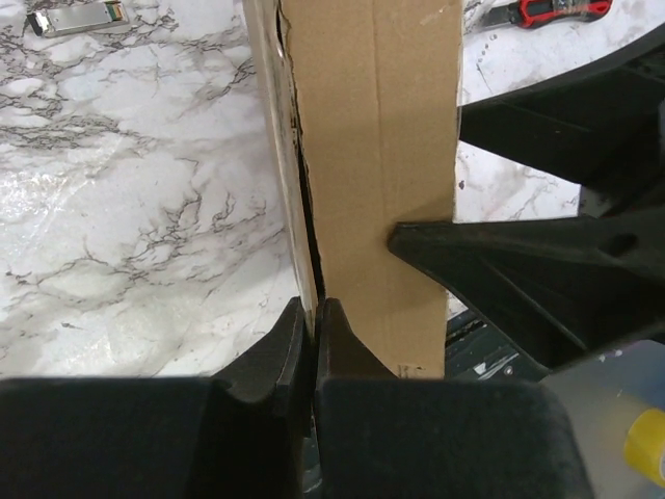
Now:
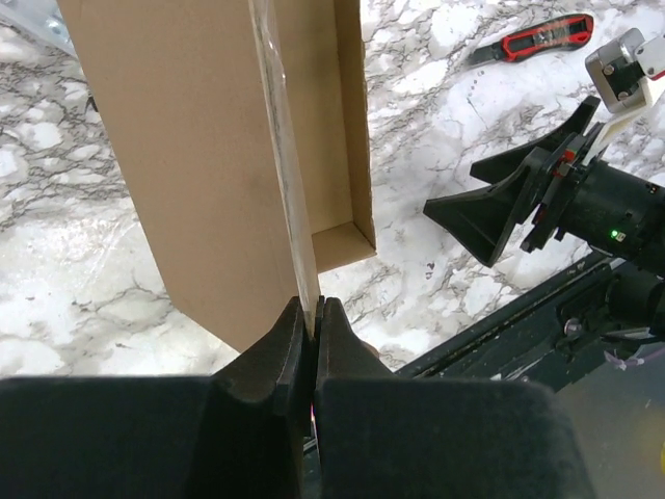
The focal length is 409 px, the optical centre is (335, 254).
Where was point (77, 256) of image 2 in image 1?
[13, 216]
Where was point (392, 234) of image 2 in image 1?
hidden
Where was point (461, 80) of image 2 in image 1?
[472, 43]
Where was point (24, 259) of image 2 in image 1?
out of view
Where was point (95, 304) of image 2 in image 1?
[36, 275]
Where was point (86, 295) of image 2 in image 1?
[25, 265]
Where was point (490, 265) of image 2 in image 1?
hidden
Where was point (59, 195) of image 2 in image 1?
out of view
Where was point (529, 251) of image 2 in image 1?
hidden
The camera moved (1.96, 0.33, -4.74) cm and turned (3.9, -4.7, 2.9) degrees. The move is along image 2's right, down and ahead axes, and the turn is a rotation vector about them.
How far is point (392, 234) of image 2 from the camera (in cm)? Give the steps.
In image 1: hidden, so can't triangulate
Depth by eye ≈ 45.2 cm
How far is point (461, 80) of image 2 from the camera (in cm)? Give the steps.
In image 1: (472, 43)
Lens distortion: small
Corrected for the turn = (472, 43) rotated by (-3.9, 4.7, -2.9) degrees = (495, 64)
Parallax in x = 495 - 461 = 34 px
Pixels from centre = 495 - 335 = 160 px
Depth = (focal length * move right - pixels from centre * move ahead) / parallax = (409 * 1.96 - 160 * (-4.74)) / 34 = (801.64 - (-758.4)) / 34 = 1560.04 / 34 = 45.9 cm
